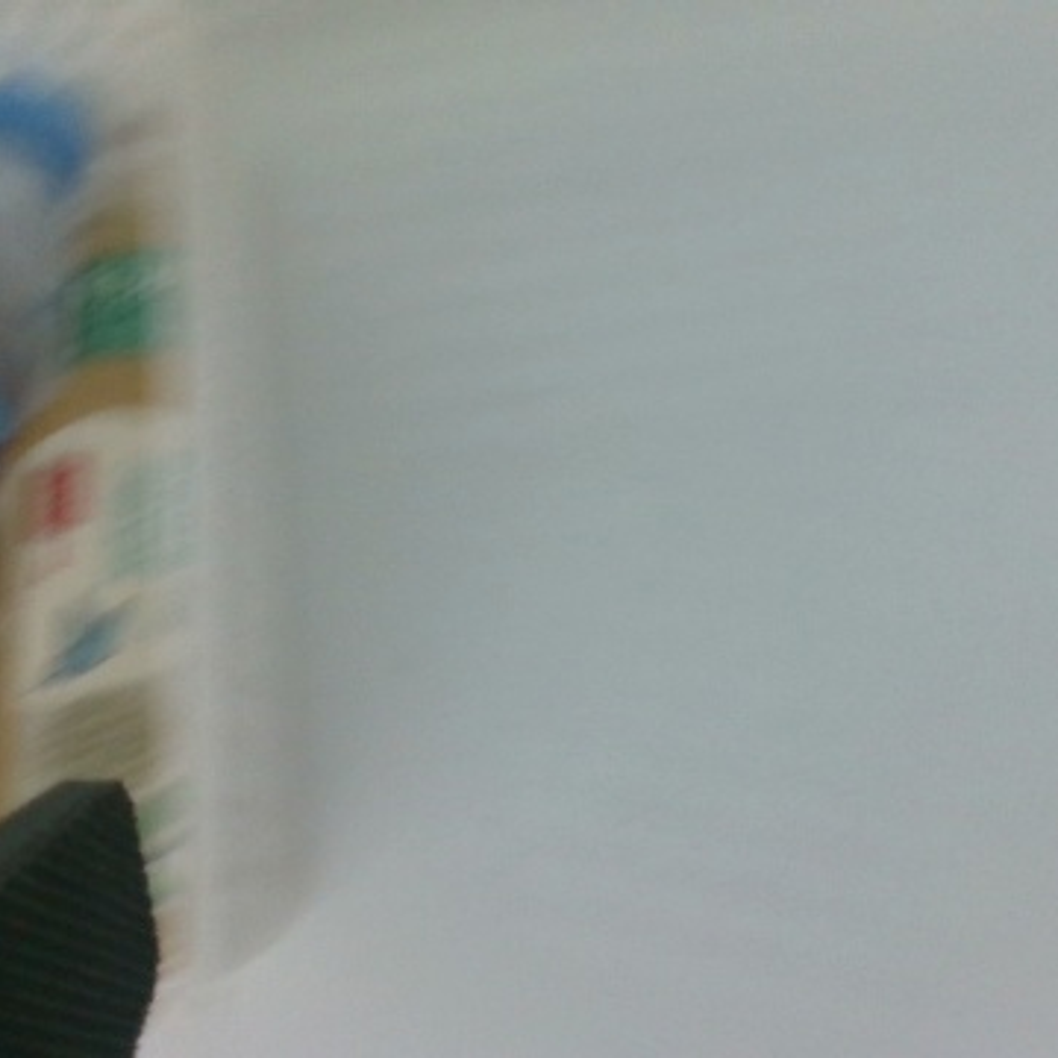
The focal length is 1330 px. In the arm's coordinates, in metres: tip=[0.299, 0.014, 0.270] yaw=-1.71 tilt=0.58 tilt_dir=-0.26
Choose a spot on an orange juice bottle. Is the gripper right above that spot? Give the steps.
Orange juice bottle: pixel (95, 574)
Where the gripper would land: (565, 838)
Offset right in the picture ~ -0.121 m
Offset up in the picture ~ 0.072 m
Picture right, in the arm's axes = (cos(yaw), sin(yaw)) = (cos(-1.71), sin(-1.71)) = (-0.139, -0.990)
Picture up, in the arm's axes = (-sin(yaw), cos(yaw)) = (0.990, -0.139)
Move = offset right * picture right + offset up * picture up = -0.121 * (-0.139, -0.990) + 0.072 * (0.990, -0.139) = (0.088, 0.110) m
Target = tip + move = (0.299, 0.014) + (0.088, 0.110) = (0.387, 0.124) m
Distance to move = sqrt(0.088**2 + 0.110**2) = 0.141 m
Lined up (within 0.02 m)? 0.141 >= 0.02, so no
